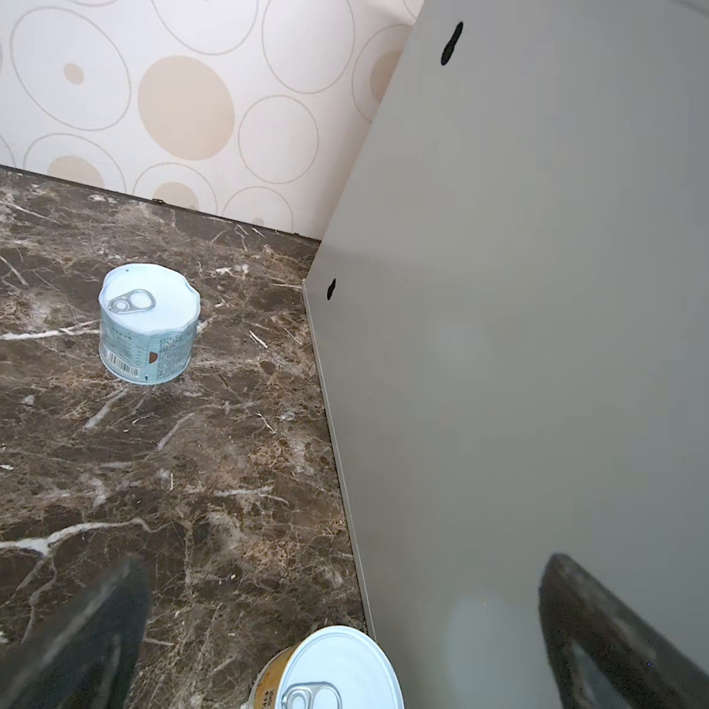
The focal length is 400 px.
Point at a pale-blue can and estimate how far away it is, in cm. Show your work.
Pixel: (149, 322)
Edges: (149, 263), (149, 384)
Size in pixels = 384 - 263 = 121 px
Real size: about 9.6 cm
Distance from the camera = focal length * real size / size in pixels = 400 * 9.6 / 121 = 31.7 cm
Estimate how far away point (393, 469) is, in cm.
28.9
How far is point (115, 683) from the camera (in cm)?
8.3
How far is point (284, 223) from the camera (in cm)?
59.9
